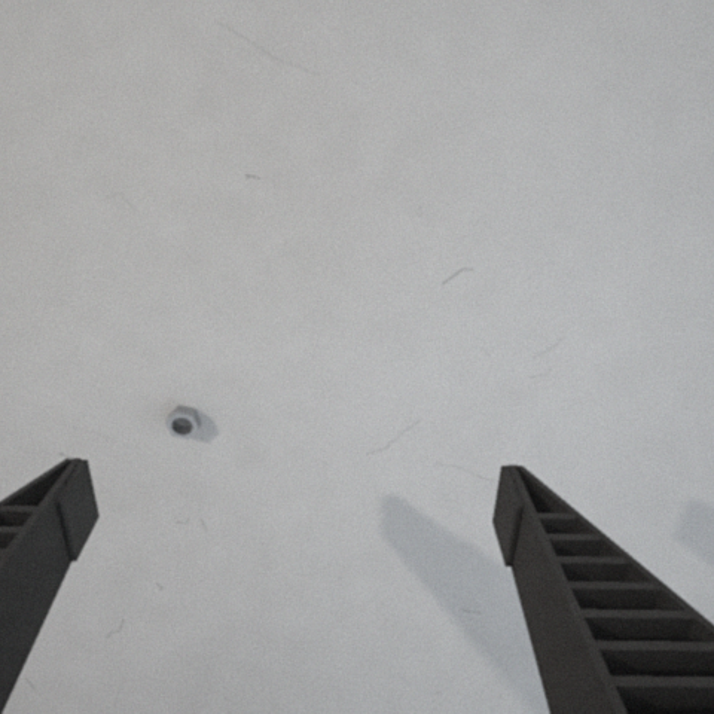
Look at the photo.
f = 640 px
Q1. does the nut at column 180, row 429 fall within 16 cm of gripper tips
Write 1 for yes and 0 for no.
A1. 1

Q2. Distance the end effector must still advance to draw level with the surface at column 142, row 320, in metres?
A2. 0.065 m.

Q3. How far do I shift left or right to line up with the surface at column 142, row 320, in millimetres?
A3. Left 52 mm.

